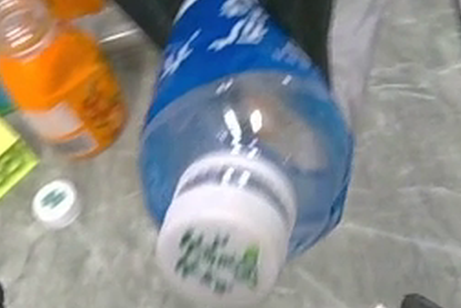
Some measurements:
Input: If a point cloud filter discards everything nearer than a cutoff distance, which of the white cap near (227,224) or the yellow-green block near (0,160) could survive while the other is cut?
Output: the yellow-green block
Input: After exchanging the positions of the yellow-green block near (0,160) and the white cap near (227,224), would the camera see the white cap near (227,224) as the nearer of the two?
Output: no
Input: Viewing this photo the right way up, on which side of the yellow-green block near (0,160) does the white cap near (227,224) appear: right or left?
Output: right
Input: For someone standing behind the camera and facing the same way, is the yellow-green block near (0,160) to their left or right of the white cap near (227,224)?
Output: left
